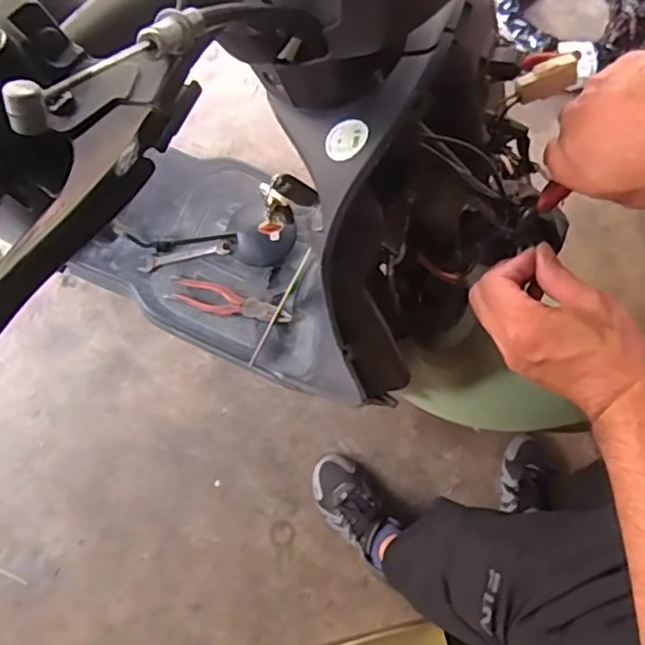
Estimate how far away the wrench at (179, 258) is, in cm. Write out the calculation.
Edges: (139, 267), (233, 245)
True size across the line of sight ~ 15.2 cm
Size in the image = sqrt((233 - 139)**2 + (267 - 245)**2) = 97 px
Focal length ~ 610 px
Distance from the camera = focal length * true size / size in the image = 610 * 15.2 / 97 = 95.6 cm
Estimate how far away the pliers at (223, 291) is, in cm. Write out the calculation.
Edges: (173, 280), (292, 320)
True size across the line of sight ~ 19.5 cm
Size in the image = sqrt((292 - 173)**2 + (320 - 280)**2) = 126 px
Distance from the camera = focal length * true size / size in the image = 610 * 19.5 / 126 = 94.4 cm
